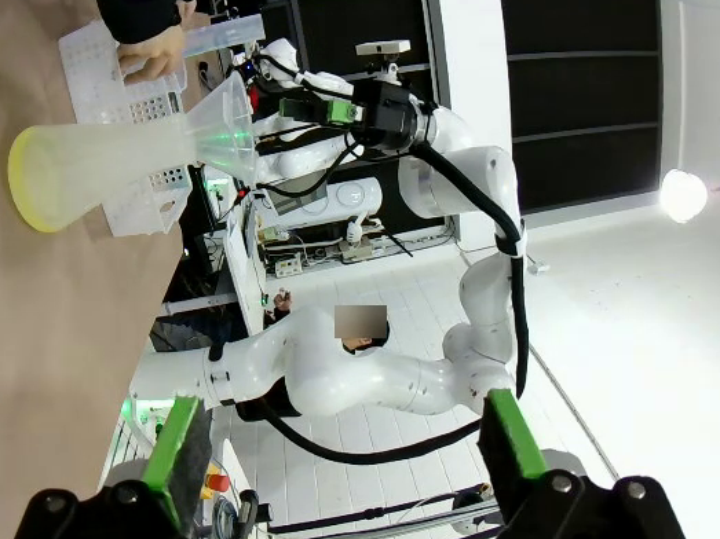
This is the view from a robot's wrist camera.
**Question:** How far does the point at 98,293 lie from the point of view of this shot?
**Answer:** 0.514 m.

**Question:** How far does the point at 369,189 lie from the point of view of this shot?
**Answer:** 4.306 m.

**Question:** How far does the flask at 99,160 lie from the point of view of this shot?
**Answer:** 0.373 m.

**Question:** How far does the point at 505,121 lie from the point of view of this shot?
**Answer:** 4.635 m.

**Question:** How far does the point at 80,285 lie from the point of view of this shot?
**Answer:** 0.473 m.

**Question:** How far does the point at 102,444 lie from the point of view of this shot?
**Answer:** 0.439 m.

